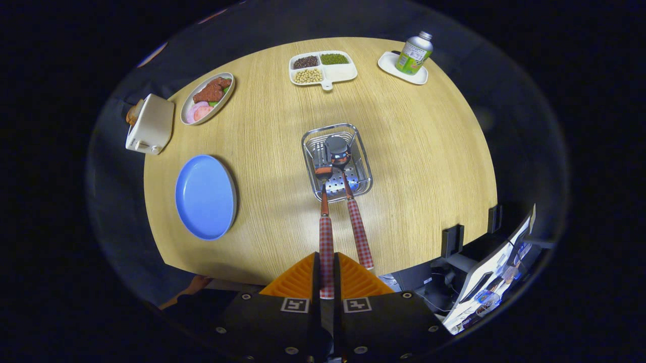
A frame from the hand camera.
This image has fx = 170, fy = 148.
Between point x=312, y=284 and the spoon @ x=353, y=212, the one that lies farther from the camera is the spoon @ x=353, y=212.
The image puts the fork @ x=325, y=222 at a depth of 0.149 metres.
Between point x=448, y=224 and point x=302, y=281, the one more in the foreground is point x=302, y=281.
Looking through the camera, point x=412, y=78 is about 0.276 metres away.
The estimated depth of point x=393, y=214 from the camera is 0.276 metres.
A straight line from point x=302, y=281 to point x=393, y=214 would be 0.229 metres long.
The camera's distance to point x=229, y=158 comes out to 0.302 metres.
